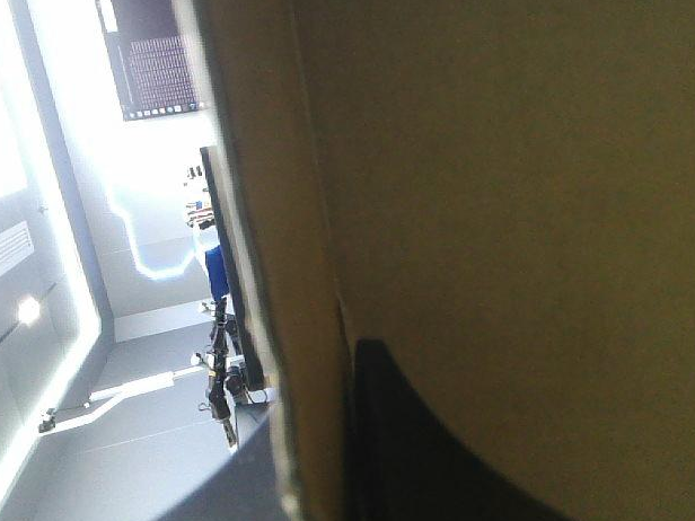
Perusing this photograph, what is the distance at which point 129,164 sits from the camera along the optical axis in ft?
10.94

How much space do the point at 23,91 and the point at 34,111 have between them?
0.374 feet

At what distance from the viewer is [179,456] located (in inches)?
110.30

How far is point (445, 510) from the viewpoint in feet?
0.21

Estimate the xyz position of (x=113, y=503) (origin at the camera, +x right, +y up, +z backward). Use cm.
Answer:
(-105.4, -109.4, -257.9)

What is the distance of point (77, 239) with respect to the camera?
3378 millimetres

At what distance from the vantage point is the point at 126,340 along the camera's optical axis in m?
3.72

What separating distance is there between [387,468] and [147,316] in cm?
388.9

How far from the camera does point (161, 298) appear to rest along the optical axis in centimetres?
370.0

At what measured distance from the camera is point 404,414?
87 millimetres

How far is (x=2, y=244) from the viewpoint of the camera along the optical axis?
272.8cm

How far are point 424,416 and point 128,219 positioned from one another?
365.4 cm

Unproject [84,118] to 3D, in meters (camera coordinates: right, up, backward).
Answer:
(-1.520, 0.820, -3.199)

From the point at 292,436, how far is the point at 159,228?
3.65 m

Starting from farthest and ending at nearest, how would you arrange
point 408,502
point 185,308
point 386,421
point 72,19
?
1. point 185,308
2. point 72,19
3. point 386,421
4. point 408,502

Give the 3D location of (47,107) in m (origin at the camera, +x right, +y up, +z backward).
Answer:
(-1.685, 0.863, -3.119)

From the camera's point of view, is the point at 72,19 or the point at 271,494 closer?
the point at 271,494

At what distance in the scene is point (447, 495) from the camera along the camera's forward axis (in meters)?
0.07

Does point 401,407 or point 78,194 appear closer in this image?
point 401,407

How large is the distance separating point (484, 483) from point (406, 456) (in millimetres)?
11

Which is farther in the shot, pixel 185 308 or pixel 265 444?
pixel 185 308

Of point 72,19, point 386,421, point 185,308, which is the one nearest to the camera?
point 386,421
